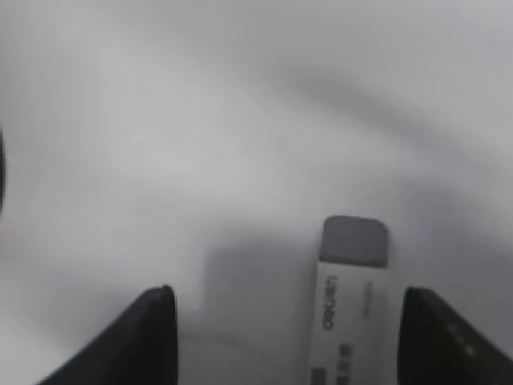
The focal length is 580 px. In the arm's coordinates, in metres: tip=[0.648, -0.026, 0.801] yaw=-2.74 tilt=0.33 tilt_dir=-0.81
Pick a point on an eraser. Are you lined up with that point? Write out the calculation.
Eraser: at (350, 349)
Where the gripper would land: (293, 302)
Offset right in the picture: about 0.013 m
Offset up in the picture: about -0.008 m
Picture right, in the arm's axes = (cos(yaw), sin(yaw)) = (cos(-2.74), sin(-2.74)) = (-0.920, -0.391)
Picture up, in the arm's axes = (-sin(yaw), cos(yaw)) = (0.391, -0.920)
Move = offset right * picture right + offset up * picture up = 0.013 * (-0.920, -0.391) + (-0.008) * (0.391, -0.920) = (-0.015, 0.002) m
New position = tip + move = (0.648, -0.026) + (-0.015, 0.002) = (0.633, -0.024) m
Distance to move = sqrt((-0.015)^2 + 0.002^2) = 0.015 m
Lined up (within 0.02 m)? 0.015 < 0.02, so yes
